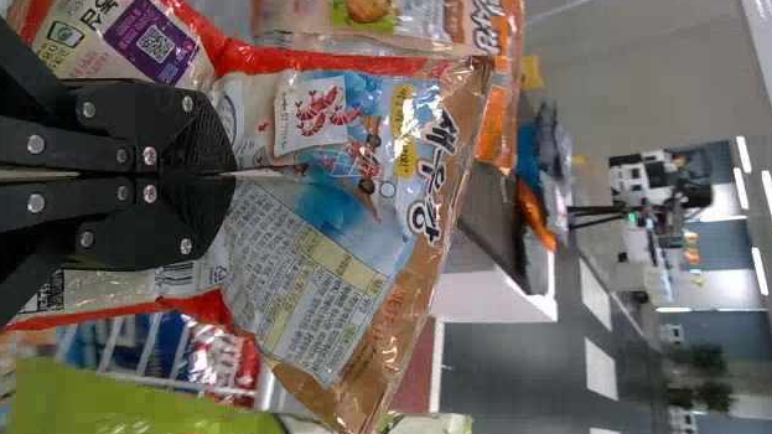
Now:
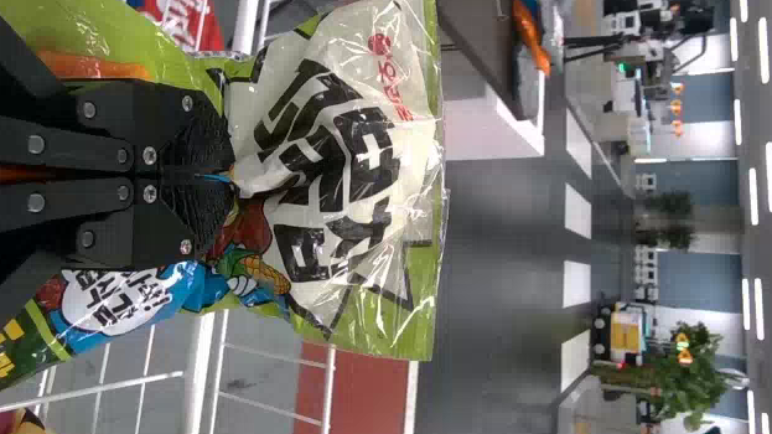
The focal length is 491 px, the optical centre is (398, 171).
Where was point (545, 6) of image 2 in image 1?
[548, 190]
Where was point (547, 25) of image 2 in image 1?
[550, 207]
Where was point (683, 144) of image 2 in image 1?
[706, 293]
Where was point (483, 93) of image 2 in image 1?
[492, 268]
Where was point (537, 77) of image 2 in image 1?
[544, 256]
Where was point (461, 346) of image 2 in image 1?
out of view
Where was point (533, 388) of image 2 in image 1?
out of view
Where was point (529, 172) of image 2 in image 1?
[544, 332]
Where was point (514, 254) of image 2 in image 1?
[535, 421]
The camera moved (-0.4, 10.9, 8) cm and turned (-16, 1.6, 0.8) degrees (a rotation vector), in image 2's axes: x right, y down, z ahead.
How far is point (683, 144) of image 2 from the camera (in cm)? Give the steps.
Match in image 1: (706, 293)
Lens distortion: small
With the camera's turn undone = (706, 293) rotated by (16, -1.6, -0.8) degrees = (680, 149)
Parallax in y = 149 - 144 = 5 px, too small to triangulate
Estimated depth ≈ 718.2 cm
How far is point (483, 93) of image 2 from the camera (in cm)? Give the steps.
Match in image 1: (492, 268)
Lens distortion: small
With the camera's turn undone = (492, 268) rotated by (16, -1.6, -0.8) degrees = (477, 128)
Parallax in y = 128 - 93 = 35 px
Pixels from centre = 128 - 171 = -43 px
Depth = (focal length · move down - pixels from centre · move ahead) / parallax = (491 · 10.9 - (-43) · 8) / 35 = (5351.9 - (-344)) / 35 = 5695.9 / 35 = 162.7 cm
